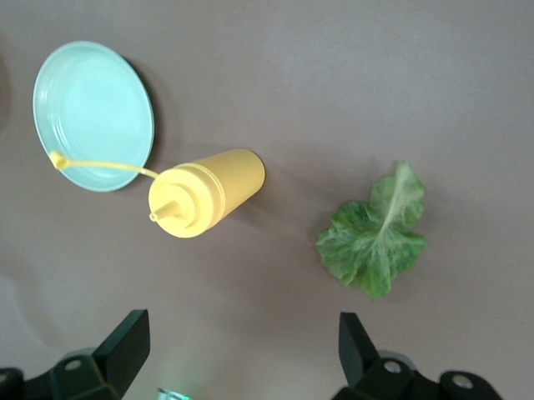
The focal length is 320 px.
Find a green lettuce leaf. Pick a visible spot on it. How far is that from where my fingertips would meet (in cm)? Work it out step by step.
Where the fingertips would meet: pixel (247, 318), depth ≈ 16.4 cm
Green lettuce leaf: pixel (375, 241), depth ≈ 38.2 cm
Forward = object depth − fingertip depth = 38.2 − 16.4 = 21.8 cm
Right of the fingertips ≈ 13.7 cm
Down from the fingertips ≈ -1.2 cm
Distance = √(forward² + right² + down²) = √(21.8² + 13.7² + (-1.2)²) = 25.8 cm
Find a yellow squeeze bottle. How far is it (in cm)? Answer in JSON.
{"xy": [205, 193], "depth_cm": 26.5}
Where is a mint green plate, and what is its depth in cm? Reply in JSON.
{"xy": [91, 112], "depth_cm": 46.3}
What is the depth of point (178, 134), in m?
0.440
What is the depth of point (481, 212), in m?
0.360
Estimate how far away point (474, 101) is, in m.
0.336
